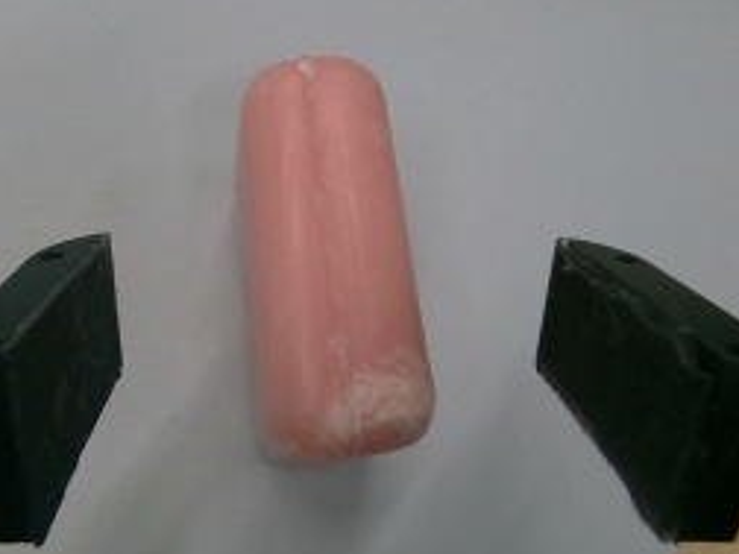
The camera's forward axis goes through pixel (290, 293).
[request] Hey, could you tell me where the pink sausage sits relative to the gripper camera? Give me x, y, z in millimetres, with the axes defined as x right, y down, z forward.
[reply] (7, -7, 115)
